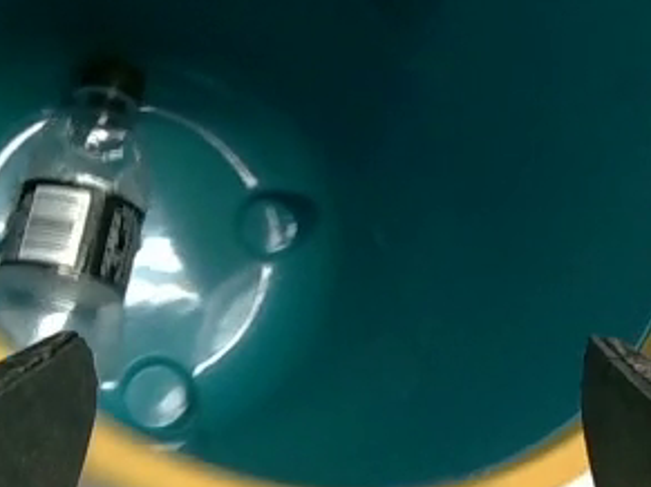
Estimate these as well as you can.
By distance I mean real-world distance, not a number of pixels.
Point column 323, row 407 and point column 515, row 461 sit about 15.5 cm from each other.
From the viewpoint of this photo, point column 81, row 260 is 38.7 cm away.
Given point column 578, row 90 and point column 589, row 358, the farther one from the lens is point column 578, row 90.
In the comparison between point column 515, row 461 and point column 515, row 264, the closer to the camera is point column 515, row 461.
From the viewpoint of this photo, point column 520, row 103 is 32.5 cm away.
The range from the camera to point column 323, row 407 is 35.5 cm.
